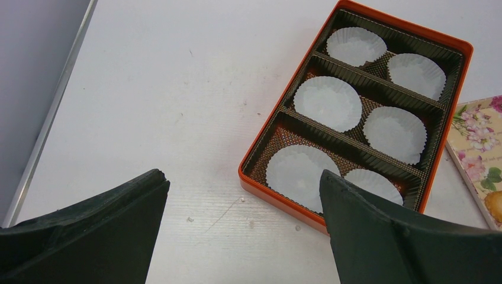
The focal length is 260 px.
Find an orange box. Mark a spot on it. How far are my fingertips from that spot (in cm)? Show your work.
Where the fingertips would meet: at (240, 174), depth ≈ 14.9 cm
Orange box: at (288, 129), depth ≈ 35.7 cm
Ahead = object depth - fingertip depth = 35.7 - 14.9 = 20.8 cm
Right of the fingertips ≈ 5.9 cm
Down from the fingertips ≈ -3.8 cm
Total distance = sqrt(ahead^2 + right^2 + down^2) = sqrt(20.8^2 + 5.9^2 + (-3.8)^2) = 22.0 cm
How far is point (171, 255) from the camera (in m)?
0.31
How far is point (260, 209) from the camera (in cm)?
33.1
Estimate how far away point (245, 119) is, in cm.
37.9
